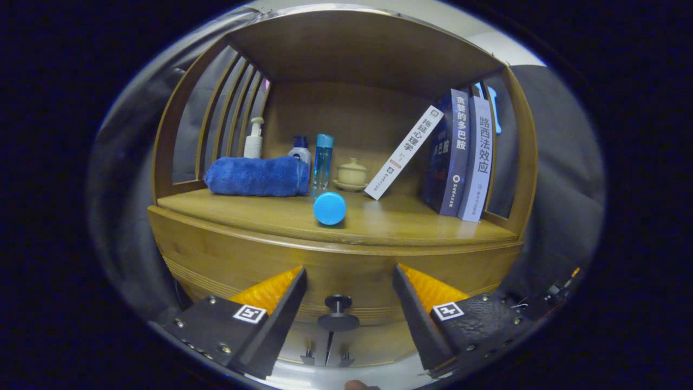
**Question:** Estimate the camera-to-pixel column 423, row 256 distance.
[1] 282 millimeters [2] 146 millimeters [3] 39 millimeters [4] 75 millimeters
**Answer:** [2]

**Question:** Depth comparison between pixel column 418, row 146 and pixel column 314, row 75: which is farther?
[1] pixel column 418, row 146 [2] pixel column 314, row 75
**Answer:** [2]

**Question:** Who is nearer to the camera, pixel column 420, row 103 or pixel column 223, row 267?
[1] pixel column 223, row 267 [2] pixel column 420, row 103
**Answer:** [1]

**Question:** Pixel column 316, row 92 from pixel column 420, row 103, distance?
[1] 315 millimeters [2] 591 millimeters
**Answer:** [1]

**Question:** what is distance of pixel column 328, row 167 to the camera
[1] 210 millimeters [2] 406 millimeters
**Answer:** [2]

